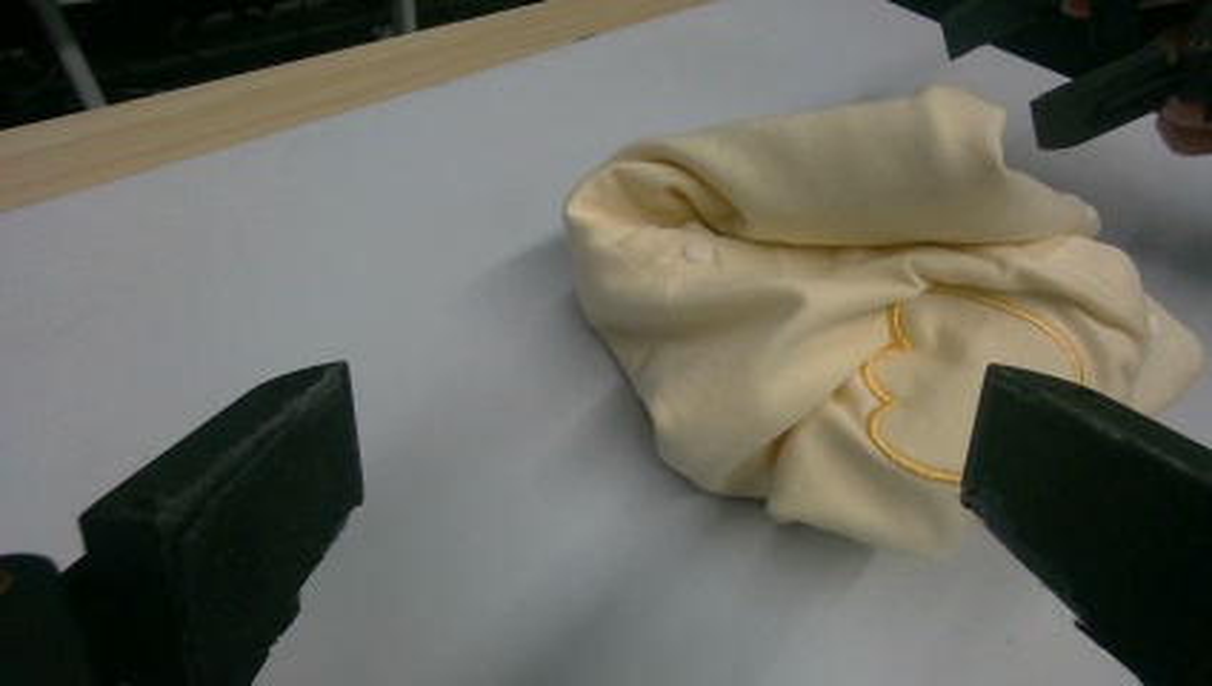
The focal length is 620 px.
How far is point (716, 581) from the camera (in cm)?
17.3
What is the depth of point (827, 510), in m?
0.16
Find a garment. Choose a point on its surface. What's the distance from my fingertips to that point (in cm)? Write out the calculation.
Where the fingertips would meet: pixel (659, 384), depth ≈ 11.4 cm
Garment: pixel (858, 330), depth ≈ 16.9 cm
Forward = object depth - fingertip depth = 16.9 - 11.4 = 5.5 cm
Right of the fingertips ≈ 5.9 cm
Down from the fingertips ≈ -1.1 cm
Distance = sqrt(forward^2 + right^2 + down^2) = sqrt(5.5^2 + 5.9^2 + (-1.1)^2) = 8.1 cm
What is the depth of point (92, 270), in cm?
21.4
